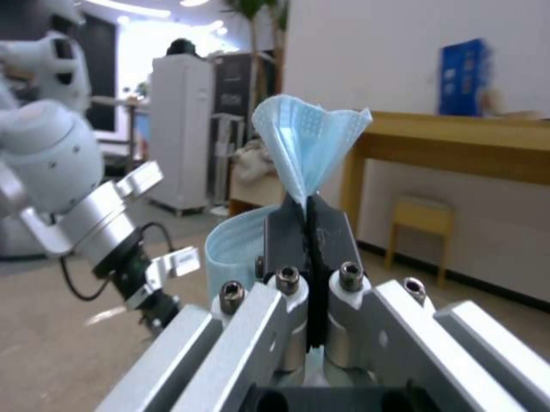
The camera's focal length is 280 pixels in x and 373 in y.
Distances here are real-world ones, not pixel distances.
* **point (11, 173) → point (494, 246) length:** 224 cm
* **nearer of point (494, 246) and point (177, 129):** point (494, 246)
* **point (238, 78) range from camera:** 339 cm
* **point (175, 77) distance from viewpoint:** 237 cm
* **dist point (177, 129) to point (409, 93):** 185 cm
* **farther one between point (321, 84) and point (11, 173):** point (321, 84)
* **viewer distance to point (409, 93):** 201 cm
